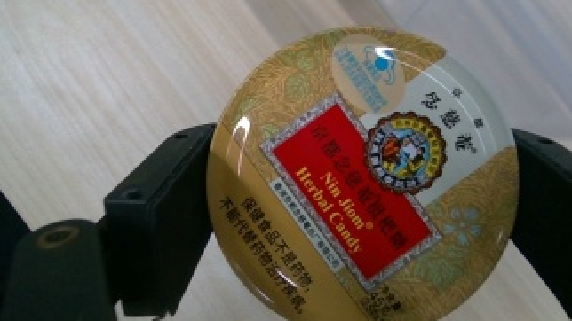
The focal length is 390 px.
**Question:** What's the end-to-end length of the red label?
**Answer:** Maybe 3.1 cm.

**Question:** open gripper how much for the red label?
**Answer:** 1.2 cm wide.

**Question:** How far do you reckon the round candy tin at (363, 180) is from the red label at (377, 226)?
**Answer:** About 0.9 cm, straight-line.

